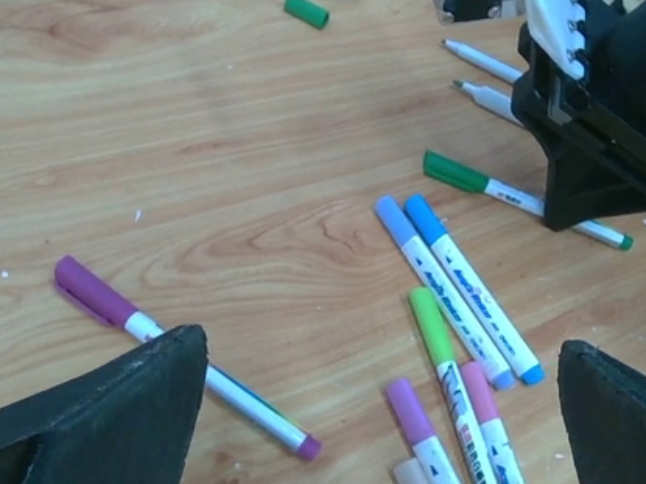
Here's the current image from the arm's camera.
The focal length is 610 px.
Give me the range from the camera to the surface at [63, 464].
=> 8.7 centimetres
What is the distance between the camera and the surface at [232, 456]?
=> 25.5 centimetres
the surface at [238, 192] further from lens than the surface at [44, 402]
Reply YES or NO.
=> YES
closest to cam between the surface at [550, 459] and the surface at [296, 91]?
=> the surface at [550, 459]
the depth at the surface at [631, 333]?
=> 33.3 centimetres
